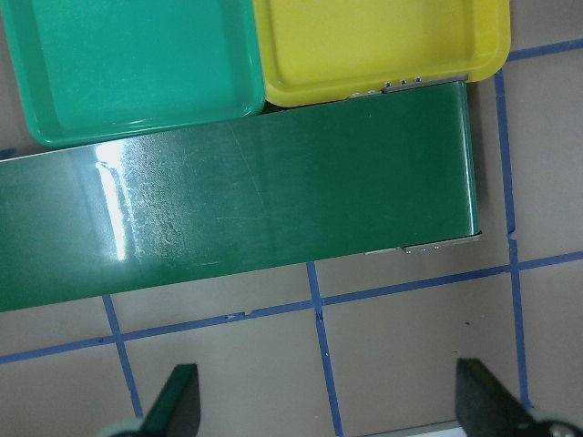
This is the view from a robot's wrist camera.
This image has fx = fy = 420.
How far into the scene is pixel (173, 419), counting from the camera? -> Approximately 116 mm.
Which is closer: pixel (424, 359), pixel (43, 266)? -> Pixel (43, 266).
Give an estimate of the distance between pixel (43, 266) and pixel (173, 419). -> Approximately 374 mm.
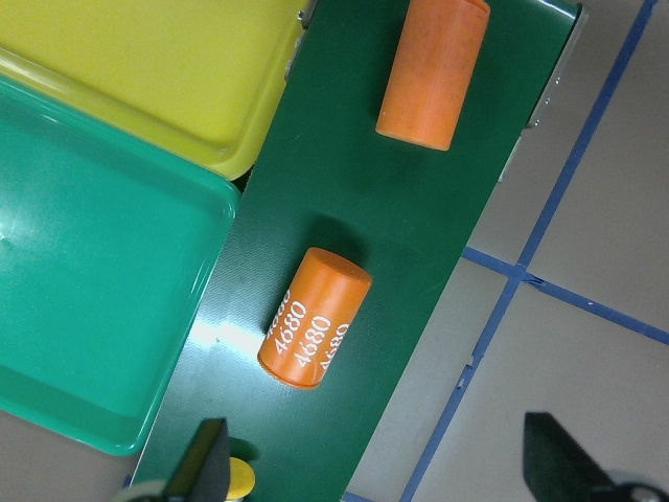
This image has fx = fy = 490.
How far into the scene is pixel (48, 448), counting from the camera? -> Approximately 429 mm.
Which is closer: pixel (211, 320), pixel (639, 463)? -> Pixel (211, 320).
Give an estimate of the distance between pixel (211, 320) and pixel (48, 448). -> Approximately 231 mm.
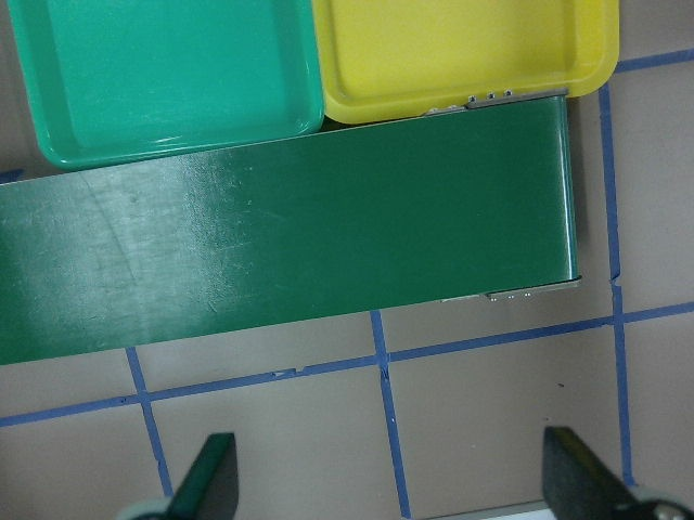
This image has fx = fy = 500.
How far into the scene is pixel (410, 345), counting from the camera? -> Approximately 505 mm.
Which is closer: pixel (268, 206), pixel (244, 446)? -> Pixel (268, 206).
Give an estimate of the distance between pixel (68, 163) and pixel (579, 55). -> Approximately 460 mm.
